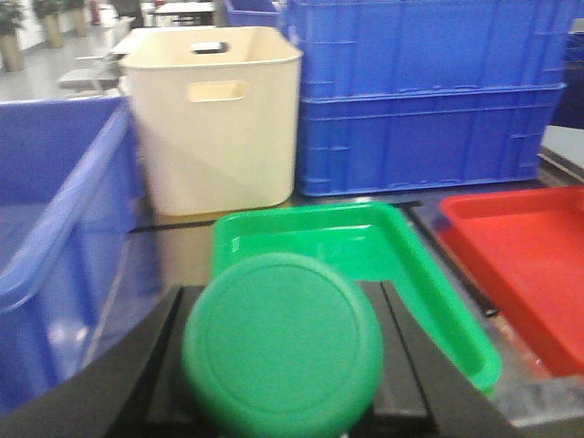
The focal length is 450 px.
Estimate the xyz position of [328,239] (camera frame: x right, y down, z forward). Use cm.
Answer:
(6.9, 5.5, 62.3)

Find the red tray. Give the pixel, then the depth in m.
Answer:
(520, 251), 0.585 m

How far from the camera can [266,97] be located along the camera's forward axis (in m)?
0.613

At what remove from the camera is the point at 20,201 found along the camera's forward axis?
27.95 inches

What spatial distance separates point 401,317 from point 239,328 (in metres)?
0.036

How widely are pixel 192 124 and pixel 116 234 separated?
6.90 inches

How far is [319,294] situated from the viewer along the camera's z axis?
8.5 centimetres

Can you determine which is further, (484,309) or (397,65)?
(397,65)

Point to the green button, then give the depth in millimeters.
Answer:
[284,350], 78 millimeters

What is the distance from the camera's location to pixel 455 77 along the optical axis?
67.1 centimetres

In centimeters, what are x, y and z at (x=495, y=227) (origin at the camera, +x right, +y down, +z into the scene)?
(30.7, 3.9, 64.0)

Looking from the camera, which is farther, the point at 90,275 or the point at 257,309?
the point at 90,275

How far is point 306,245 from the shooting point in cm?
61.3

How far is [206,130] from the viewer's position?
0.621 meters

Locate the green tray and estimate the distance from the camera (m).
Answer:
(365, 239), 0.620 m

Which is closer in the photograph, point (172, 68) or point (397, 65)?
point (172, 68)

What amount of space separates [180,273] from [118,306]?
83mm

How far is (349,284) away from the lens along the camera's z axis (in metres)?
0.087

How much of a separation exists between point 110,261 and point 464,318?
40.0 cm

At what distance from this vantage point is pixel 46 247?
32.3 cm
